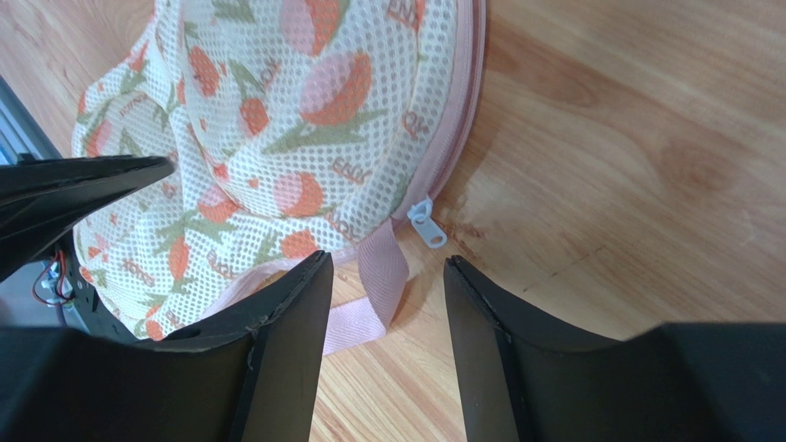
The answer for where the pink strap located at (358, 320) is vertically in the image relative to the bag located at (301, 99) is down.
Side of the bag located at (301, 99) the gripper is on (as seen in the image): right
Increasing the gripper's distance from the pink strap located at (358, 320) requires a lateral move to the right.
